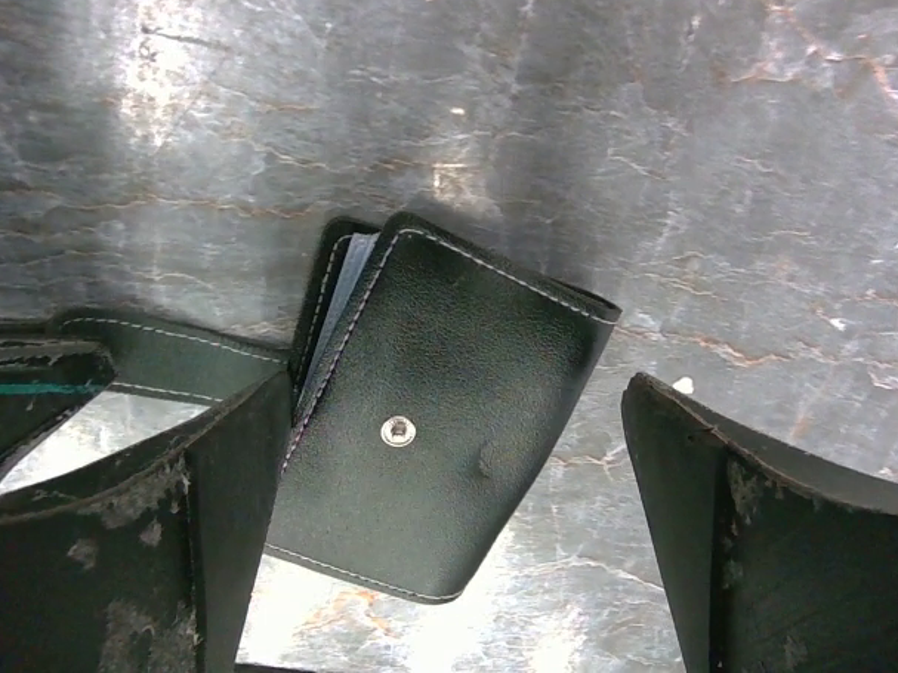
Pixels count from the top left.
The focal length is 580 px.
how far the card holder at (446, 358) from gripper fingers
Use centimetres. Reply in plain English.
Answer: 1.1 centimetres from the fingertips.
